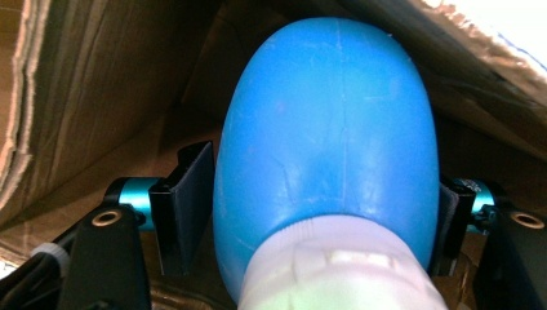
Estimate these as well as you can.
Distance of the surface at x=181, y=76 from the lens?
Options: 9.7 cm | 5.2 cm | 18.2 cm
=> 18.2 cm
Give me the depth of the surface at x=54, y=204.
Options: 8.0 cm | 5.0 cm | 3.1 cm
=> 8.0 cm
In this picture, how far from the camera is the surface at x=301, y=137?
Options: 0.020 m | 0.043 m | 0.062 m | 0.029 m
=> 0.062 m
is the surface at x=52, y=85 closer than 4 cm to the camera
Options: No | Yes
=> No
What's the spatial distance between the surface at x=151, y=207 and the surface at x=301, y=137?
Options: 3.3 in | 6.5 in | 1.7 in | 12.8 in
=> 1.7 in
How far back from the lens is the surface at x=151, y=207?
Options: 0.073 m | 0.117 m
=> 0.073 m
